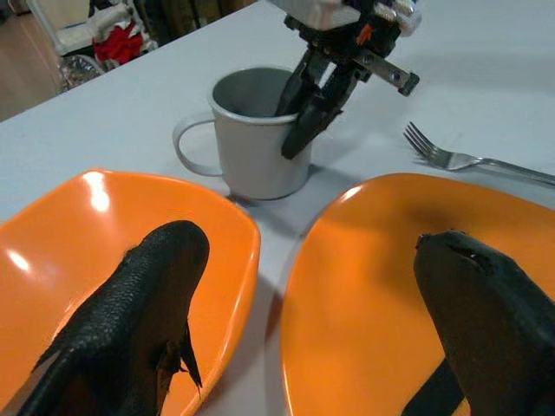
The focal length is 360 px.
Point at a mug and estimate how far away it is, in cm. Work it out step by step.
Position in the image: (244, 99)
Edge pixels: (223, 76), (256, 198)
Span in the image = √((256 - 223)² + (198 - 76)²) = 126 px
Actual span ≈ 9.7 cm
Depth = focal length · actual span / span in the image = 360 · 9.7 / 126 = 27.7 cm
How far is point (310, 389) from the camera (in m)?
0.187
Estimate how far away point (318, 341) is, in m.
0.206
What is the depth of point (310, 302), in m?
0.223
